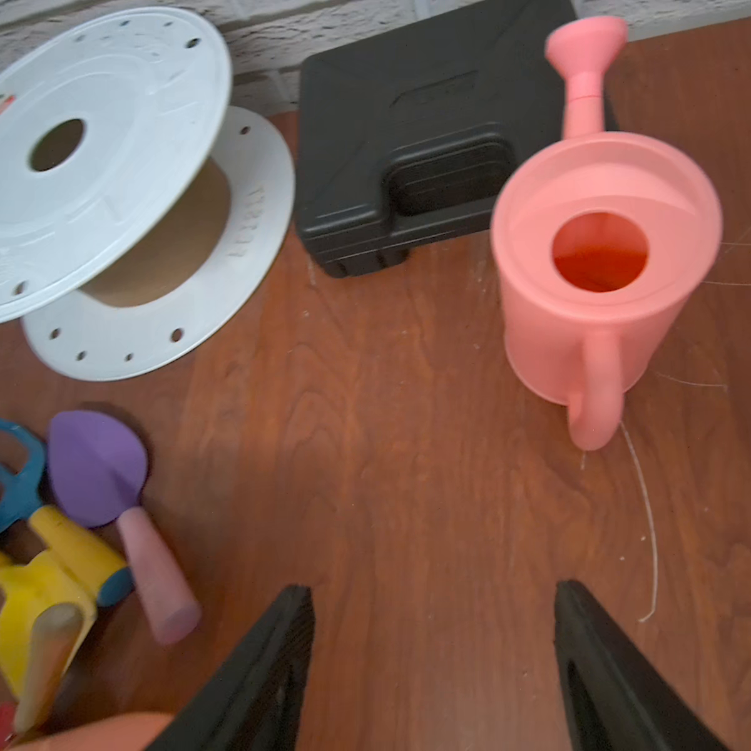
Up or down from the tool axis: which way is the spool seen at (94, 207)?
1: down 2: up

2

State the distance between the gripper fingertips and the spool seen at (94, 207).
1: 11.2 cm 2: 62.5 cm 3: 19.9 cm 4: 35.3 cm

4

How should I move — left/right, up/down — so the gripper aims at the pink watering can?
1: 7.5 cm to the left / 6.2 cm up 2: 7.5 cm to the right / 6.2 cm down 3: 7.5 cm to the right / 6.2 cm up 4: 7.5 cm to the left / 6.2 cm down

3

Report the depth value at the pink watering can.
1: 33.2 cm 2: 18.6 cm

2

